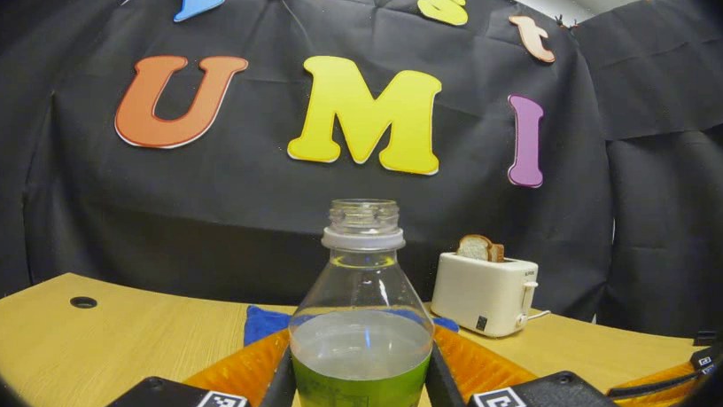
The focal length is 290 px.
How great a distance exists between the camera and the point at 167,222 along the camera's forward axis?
1.418ft

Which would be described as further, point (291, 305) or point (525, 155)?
point (525, 155)

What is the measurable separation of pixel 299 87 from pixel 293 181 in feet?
0.75

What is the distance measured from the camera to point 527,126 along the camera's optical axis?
674mm

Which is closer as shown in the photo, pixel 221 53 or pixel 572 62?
pixel 221 53

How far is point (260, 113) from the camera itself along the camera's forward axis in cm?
50.7

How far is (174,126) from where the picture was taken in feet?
1.50

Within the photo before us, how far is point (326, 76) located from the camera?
55.0 centimetres

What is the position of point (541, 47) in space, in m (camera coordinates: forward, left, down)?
(0.734, -0.666, -0.660)

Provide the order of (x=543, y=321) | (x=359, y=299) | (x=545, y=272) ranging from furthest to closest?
(x=545, y=272) > (x=543, y=321) > (x=359, y=299)

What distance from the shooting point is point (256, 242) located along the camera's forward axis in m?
0.48

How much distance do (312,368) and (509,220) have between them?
668 millimetres

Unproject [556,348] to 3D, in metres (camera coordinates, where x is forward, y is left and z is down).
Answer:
(0.307, -0.307, 0.252)

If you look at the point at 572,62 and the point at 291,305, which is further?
the point at 572,62

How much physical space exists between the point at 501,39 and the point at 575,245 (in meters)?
0.78

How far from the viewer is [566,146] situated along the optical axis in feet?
2.15

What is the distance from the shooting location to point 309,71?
542 millimetres

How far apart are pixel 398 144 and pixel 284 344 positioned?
1.741ft

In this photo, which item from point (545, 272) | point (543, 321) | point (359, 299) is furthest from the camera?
point (545, 272)

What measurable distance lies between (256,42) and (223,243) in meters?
0.51

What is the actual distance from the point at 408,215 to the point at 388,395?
503mm

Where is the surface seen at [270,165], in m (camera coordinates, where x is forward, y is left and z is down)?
(0.503, 0.168, -0.081)

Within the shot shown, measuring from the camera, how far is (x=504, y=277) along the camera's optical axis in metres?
0.41
